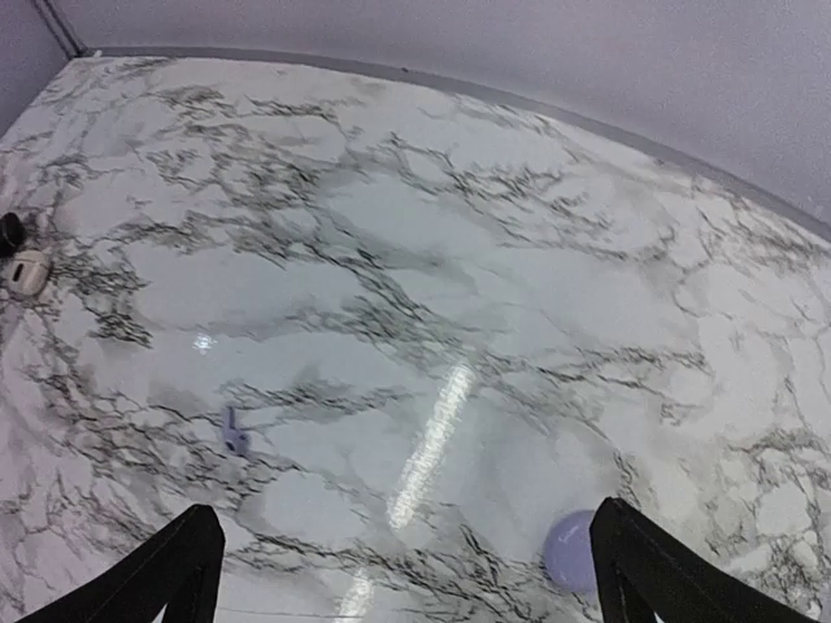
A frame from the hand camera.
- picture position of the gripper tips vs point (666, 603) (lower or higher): Higher
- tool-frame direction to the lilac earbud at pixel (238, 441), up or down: Down
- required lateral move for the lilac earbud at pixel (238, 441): Left
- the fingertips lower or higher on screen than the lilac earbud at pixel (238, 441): Lower
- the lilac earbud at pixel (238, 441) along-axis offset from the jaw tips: 5.6 in
